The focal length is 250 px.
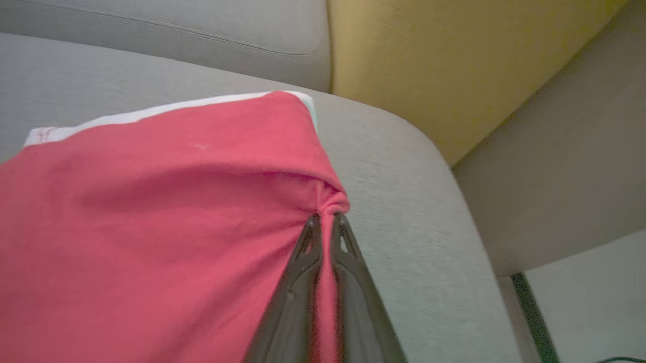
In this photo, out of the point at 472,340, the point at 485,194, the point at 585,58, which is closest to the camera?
the point at 472,340

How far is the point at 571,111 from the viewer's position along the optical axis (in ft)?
1.21

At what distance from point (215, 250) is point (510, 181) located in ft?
1.69

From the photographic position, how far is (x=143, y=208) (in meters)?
0.15

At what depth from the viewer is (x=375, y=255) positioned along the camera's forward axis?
19.4 cm

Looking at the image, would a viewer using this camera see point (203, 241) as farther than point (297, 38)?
No

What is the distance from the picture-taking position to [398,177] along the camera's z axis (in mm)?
260

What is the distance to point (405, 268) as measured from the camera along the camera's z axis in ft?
0.65

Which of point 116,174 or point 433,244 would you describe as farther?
point 433,244

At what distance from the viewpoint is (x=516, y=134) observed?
44.5cm

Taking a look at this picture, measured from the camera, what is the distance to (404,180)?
0.26 metres

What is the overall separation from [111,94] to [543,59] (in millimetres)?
509

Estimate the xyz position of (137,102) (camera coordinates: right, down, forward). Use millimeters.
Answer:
(-158, -85, 207)

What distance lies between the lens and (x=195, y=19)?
1.143ft

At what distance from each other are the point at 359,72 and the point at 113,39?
0.35 meters

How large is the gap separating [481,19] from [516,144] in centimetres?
25.3

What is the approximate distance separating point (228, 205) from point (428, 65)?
0.33 meters

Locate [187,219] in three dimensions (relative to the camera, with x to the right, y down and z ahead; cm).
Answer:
(-8.2, 1.1, 15.0)

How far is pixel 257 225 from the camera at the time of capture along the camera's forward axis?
14.3 cm

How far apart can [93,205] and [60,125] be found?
0.08 m

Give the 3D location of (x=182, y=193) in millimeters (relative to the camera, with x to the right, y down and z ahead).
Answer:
(-87, -5, 153)

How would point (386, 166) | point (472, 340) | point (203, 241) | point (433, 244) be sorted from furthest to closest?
point (386, 166), point (433, 244), point (472, 340), point (203, 241)

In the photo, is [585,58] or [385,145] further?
[585,58]
